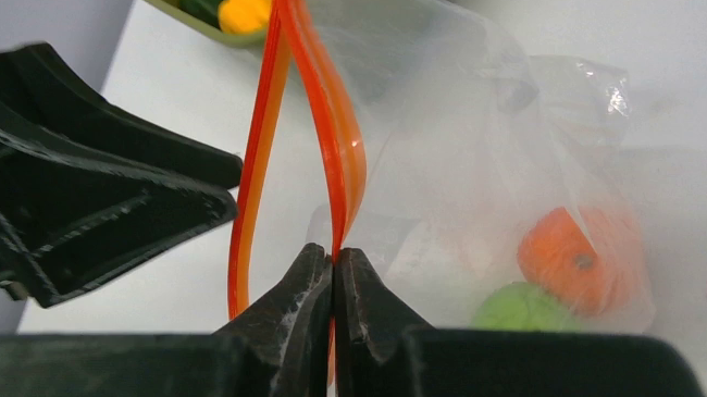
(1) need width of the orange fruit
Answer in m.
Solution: 0.089 m
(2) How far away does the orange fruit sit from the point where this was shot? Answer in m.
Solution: 0.321 m
